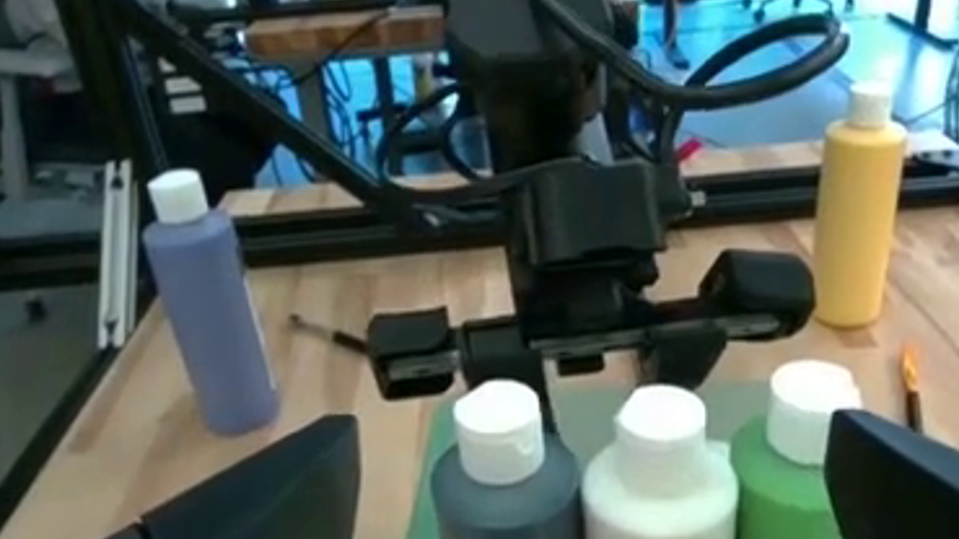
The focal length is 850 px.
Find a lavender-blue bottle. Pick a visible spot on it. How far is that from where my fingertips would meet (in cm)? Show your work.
Where the fingertips would meet: at (617, 455), depth ≈ 10.9 cm
Lavender-blue bottle: at (190, 242), depth ≈ 46.2 cm
Ahead = object depth − fingertip depth = 46.2 − 10.9 = 35.3 cm
Right of the fingertips ≈ -20.0 cm
Down from the fingertips ≈ -5.6 cm
Straight-line distance = √(ahead² + right² + down²) = √(35.3² + (-20.0)² + (-5.6)²) = 41.0 cm
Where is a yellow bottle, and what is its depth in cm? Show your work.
Pixel: (864, 154)
Edge pixels: (838, 327), (875, 84)
Apparent size = √((875 − 838)² + (327 − 84)²) = 246 px
Actual size ≈ 16.4 cm
Depth = focal length × actual size / apparent size = 850 × 16.4 / 246 = 56.7 cm
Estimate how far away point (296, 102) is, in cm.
172.8
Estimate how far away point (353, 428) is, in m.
0.103
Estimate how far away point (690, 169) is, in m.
0.809
